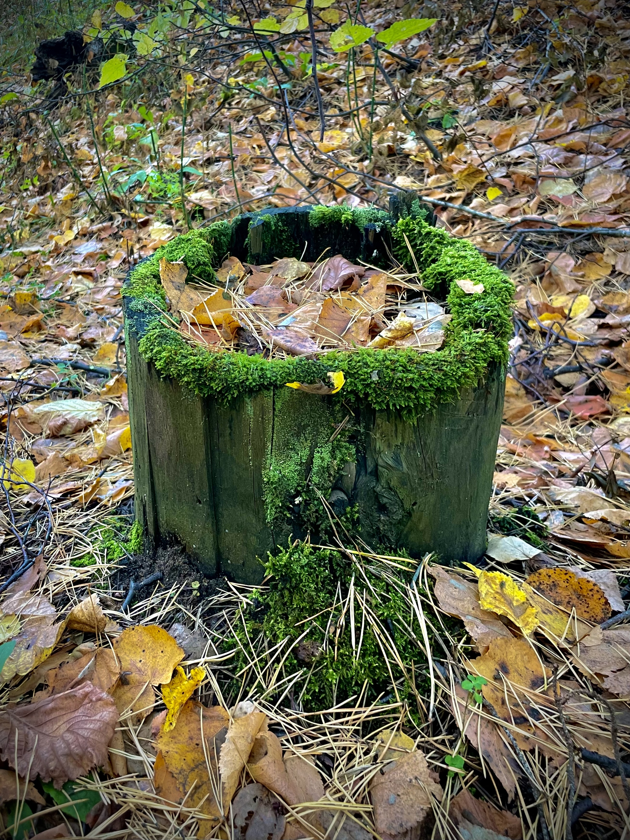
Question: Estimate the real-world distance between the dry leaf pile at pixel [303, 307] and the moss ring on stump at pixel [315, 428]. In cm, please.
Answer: 16

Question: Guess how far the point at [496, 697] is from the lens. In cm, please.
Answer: 49

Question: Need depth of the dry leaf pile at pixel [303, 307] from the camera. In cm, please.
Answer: 63

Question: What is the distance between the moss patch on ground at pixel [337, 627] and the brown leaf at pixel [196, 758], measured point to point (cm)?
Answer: 13

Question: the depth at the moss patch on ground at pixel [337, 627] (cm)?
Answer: 52

